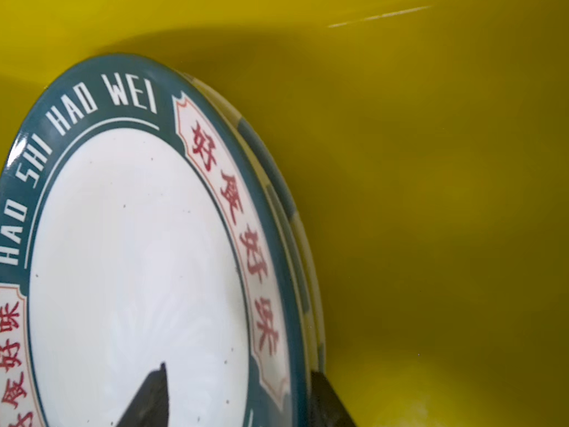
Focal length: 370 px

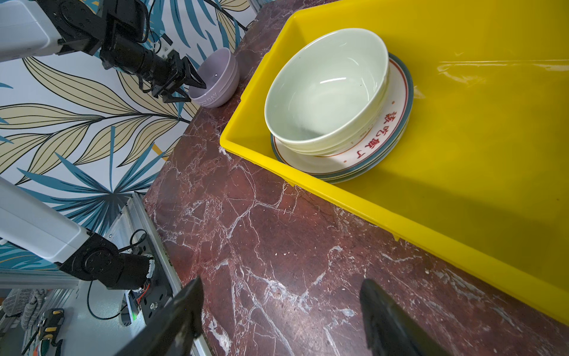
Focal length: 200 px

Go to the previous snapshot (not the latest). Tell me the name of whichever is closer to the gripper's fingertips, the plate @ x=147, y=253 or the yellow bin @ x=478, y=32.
The plate.
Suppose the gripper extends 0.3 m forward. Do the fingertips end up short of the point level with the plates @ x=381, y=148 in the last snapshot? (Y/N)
N.
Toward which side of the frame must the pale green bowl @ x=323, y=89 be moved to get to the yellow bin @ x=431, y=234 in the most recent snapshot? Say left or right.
Right.
